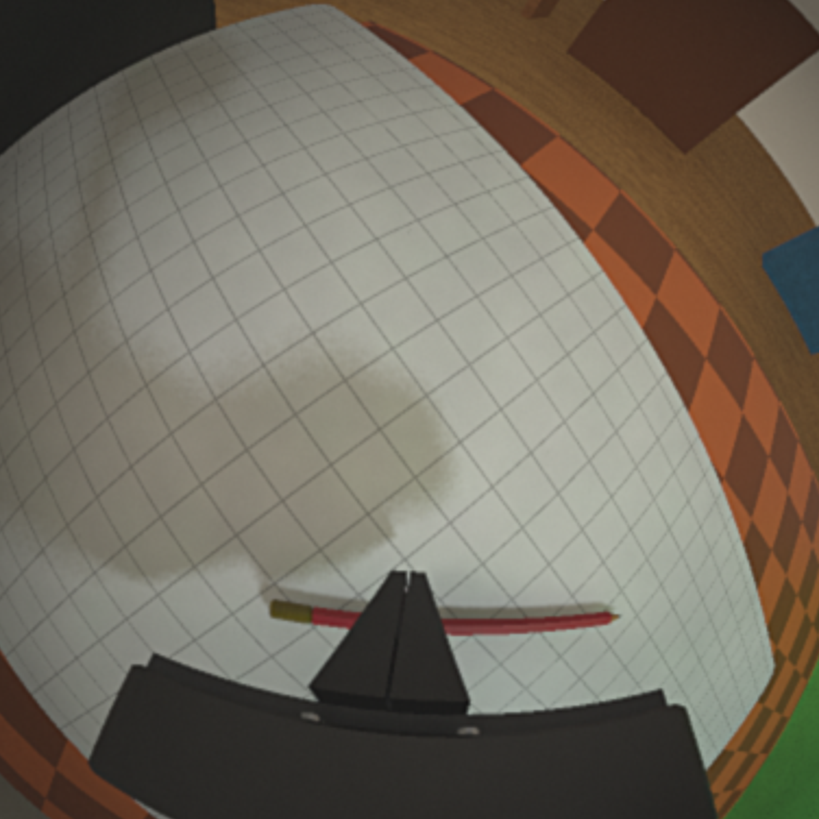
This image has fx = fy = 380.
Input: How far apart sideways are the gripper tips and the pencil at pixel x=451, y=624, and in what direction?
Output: Roughly 14 mm to the right for the pencil at pixel x=451, y=624.
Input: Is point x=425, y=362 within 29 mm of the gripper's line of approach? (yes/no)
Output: no
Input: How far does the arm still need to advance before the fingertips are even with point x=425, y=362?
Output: Estimated 54 mm.
